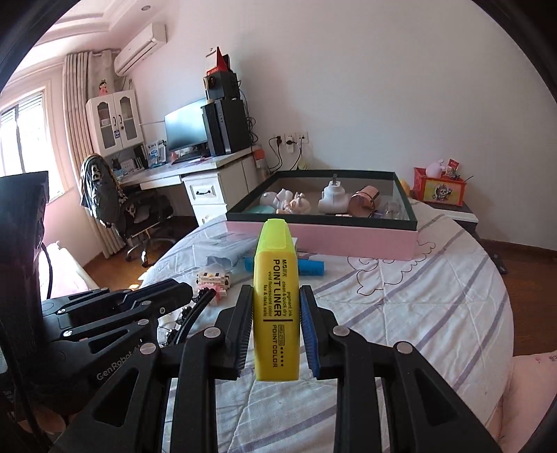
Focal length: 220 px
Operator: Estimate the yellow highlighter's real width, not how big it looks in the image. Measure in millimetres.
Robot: about 24 millimetres
